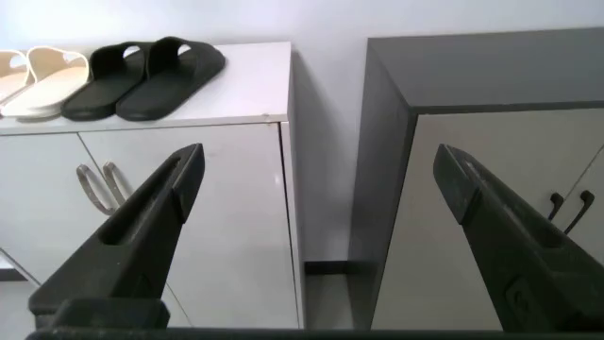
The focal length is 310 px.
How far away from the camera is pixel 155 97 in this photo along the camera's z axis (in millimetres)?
461

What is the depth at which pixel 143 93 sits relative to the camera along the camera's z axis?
469 millimetres

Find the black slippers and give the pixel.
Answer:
[146,65]

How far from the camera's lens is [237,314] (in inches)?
37.04

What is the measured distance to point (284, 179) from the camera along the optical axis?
0.527 meters

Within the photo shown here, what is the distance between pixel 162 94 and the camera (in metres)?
0.465

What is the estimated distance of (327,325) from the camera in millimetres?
983
